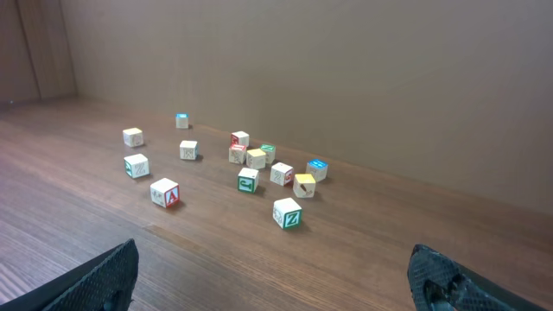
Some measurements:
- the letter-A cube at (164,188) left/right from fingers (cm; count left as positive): +16.3
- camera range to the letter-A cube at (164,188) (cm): 41.3
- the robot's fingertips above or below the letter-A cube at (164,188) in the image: below
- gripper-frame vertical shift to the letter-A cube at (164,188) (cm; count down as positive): +14.6
